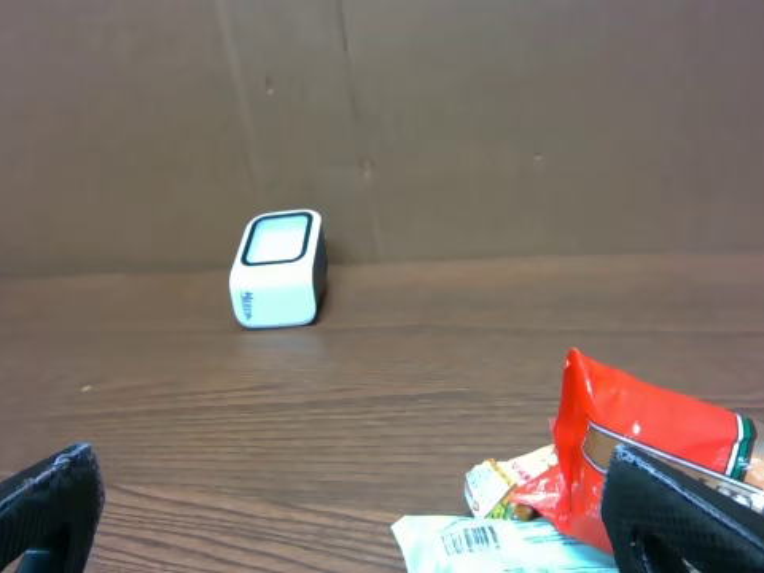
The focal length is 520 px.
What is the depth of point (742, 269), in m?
0.502
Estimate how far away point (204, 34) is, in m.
0.597
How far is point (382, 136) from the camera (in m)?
0.593
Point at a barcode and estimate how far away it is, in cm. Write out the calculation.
Pixel: (473, 540)
Endpoints: (444, 544), (496, 536)
Apparent size = √((496 - 444)² + (544 - 536)²) = 53 px
Physical size ≈ 2.2 cm
Distance from the camera = focal length · physical size / apparent size = 520 · 2.2 / 53 = 21.6 cm
